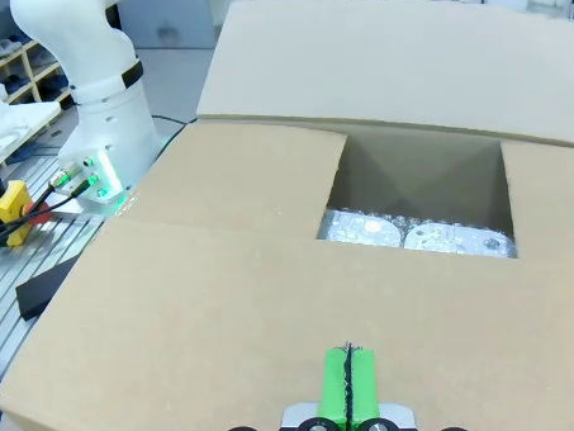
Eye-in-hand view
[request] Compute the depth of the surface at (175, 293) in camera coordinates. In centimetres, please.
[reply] about 20.1 cm
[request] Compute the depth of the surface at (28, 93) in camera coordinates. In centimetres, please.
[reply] about 281.0 cm
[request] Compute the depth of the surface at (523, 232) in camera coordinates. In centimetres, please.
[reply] about 21.2 cm
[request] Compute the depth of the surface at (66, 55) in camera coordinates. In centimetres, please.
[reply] about 56.0 cm
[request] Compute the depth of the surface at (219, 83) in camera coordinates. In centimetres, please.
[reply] about 35.4 cm
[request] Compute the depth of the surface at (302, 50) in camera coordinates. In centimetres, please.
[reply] about 34.6 cm
